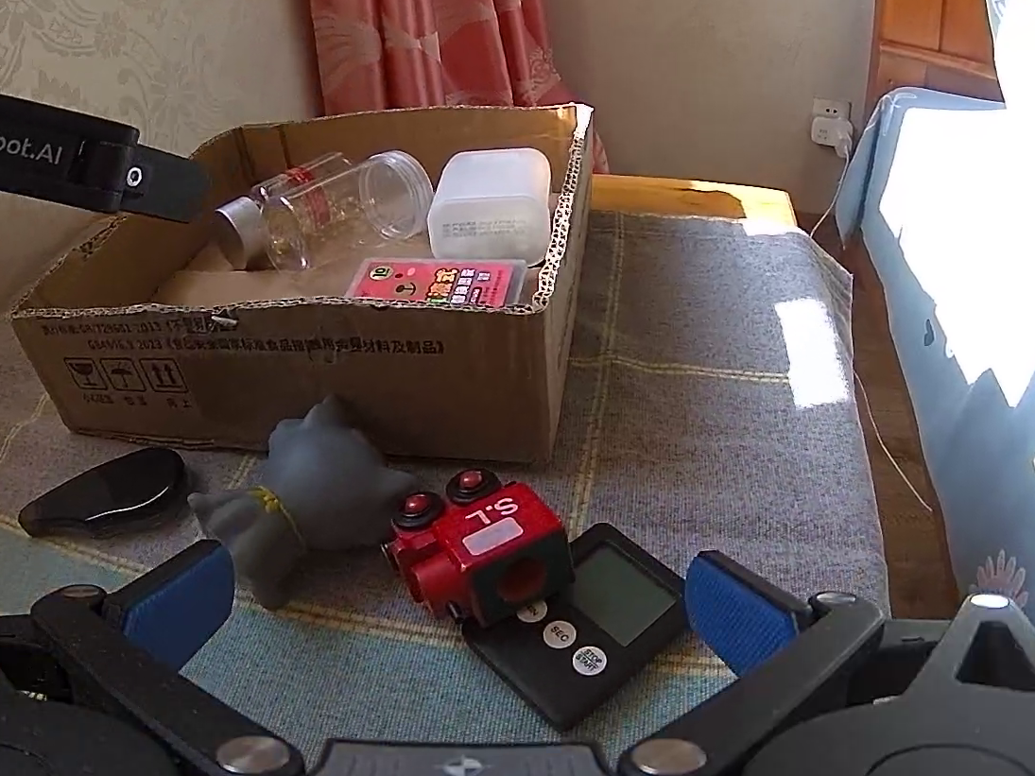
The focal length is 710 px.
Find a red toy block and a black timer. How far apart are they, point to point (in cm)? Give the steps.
Red toy block: at (482, 540), depth ~ 22.0 cm
Black timer: at (586, 625), depth ~ 22.0 cm
Difference in the image plane ~ 4.6 cm
Depth difference = 22.0 - 22.0 = 0.0 cm
Straight-line distance = sqrt(difference in the image plane**2 + depth difference**2) = sqrt(4.6**2 + 0.0**2) = 4.6 cm
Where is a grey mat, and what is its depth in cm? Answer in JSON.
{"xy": [704, 403], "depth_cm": 30.9}
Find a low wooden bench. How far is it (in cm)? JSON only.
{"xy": [695, 199], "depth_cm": 46.6}
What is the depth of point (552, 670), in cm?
20.9
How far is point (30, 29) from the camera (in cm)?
44.4
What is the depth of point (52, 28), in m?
0.47
